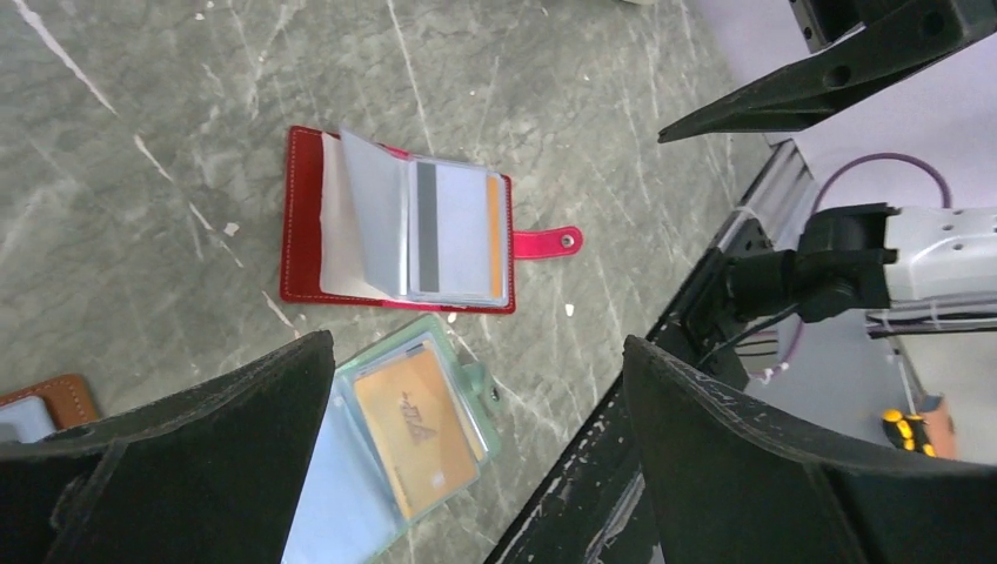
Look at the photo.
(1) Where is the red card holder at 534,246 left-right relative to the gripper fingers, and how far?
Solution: 3.2 centimeters to the right
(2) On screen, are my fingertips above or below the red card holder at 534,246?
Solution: Below
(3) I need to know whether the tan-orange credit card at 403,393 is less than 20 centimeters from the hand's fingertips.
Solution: Yes
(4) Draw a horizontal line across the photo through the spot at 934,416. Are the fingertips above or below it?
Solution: Above
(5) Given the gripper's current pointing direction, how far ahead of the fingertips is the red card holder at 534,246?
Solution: 18.3 centimeters
